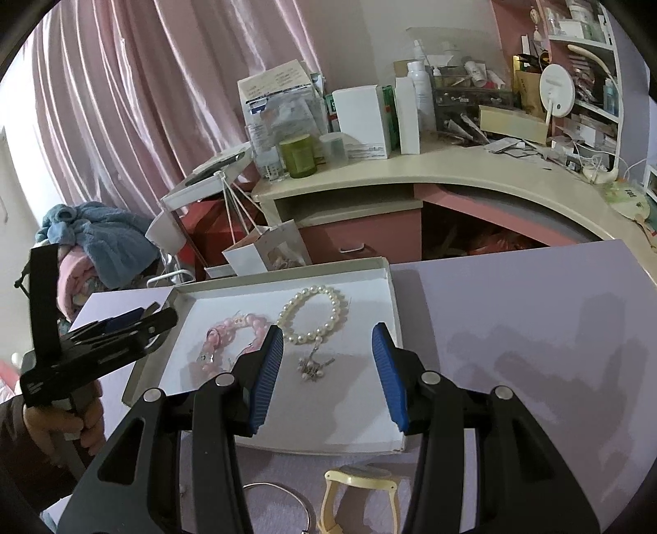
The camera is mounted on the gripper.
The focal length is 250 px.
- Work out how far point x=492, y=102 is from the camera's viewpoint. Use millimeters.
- 552 millimeters
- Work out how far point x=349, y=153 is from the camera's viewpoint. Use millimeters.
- 583 millimeters
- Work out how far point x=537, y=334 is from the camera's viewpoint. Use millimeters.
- 171 millimeters
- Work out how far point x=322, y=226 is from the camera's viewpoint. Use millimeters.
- 630 millimeters
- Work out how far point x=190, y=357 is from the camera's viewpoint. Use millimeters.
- 251 millimeters
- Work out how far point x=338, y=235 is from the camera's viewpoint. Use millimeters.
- 646 millimeters
